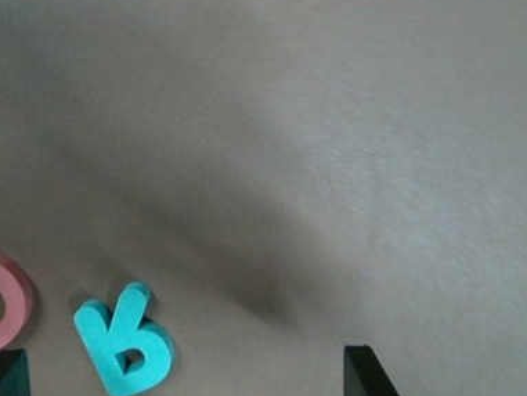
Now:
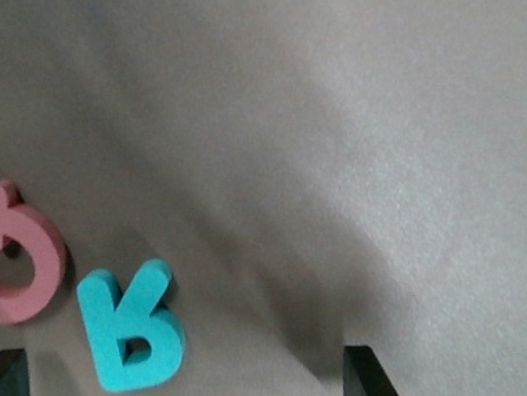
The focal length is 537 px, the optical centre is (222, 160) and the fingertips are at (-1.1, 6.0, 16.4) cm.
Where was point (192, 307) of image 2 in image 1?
[172, 314]
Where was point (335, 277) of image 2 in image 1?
[286, 267]
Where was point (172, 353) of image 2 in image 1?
[162, 357]
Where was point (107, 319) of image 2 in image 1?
[102, 339]
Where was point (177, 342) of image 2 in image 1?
[165, 347]
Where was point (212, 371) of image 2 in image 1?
[200, 366]
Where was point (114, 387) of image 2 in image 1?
[119, 393]
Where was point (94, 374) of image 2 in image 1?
[103, 387]
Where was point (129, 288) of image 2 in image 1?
[116, 310]
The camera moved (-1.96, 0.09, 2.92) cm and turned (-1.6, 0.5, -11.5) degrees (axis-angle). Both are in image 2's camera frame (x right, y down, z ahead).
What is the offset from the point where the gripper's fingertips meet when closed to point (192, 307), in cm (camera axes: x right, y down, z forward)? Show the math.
Match in image 1: (172, 314)
Lens distortion: small
With the camera's turn undone = (172, 314) rotated by (1.6, -0.5, 11.5) degrees = (140, 285)
Shift in x = 140 - 192 = -52 px
Pixels from centre = 140 - 222 = -82 px
Depth = (focal length × move right - pixels from centre × move ahead) / shift = (537 × (-1.96) - (-82) × 2.92) / (-52) = (-1052.52 - (-239.44)) / (-52) = -813.08 / (-52) = 15.6 cm
Right of the camera = (x - centre x) × depth / focal length = (192 - 222) × 15.6 / 537 = -0.9 cm
Down from the camera = (y - centre y) × depth / focal length = (307 - 160) × 15.6 / 537 = 4.3 cm
From the fingertips = (right, down, depth) - fingertips = (-0.9, 4.3, 15.6) - (-1.1, 6.0, 16.4) = (0.2, -1.7, -0.8) cm
Would closing now pinch that exact spot? maybe
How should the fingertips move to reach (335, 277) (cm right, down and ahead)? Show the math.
Match in image 1: (286, 267)
Lens distortion: small
With the camera's turn undone = (286, 267) rotated by (1.6, -0.5, 11.5) degrees = (260, 262)
Shift in x = 260 - 335 = -75 px
Pixels from centre = 260 - 222 = 38 px
Depth = (focal length × move right - pixels from centre × move ahead) / shift = (537 × (-1.96) - 38 × 2.92) / (-75) = (-1052.52 - 110.96) / (-75) = -1163.48 / (-75) = 15.5 cm
Right of the camera = (x - centre x) × depth / focal length = (335 - 222) × 15.5 / 537 = 3.3 cm
Down from the camera = (y - centre y) × depth / focal length = (277 - 160) × 15.5 / 537 = 3.4 cm
From the fingertips = (right, down, depth) - fingertips = (3.3, 3.4, 15.5) - (-1.1, 6.0, 16.4) = (4.4, -2.6, -0.9) cm
Would closing now pinch that exact spot? no
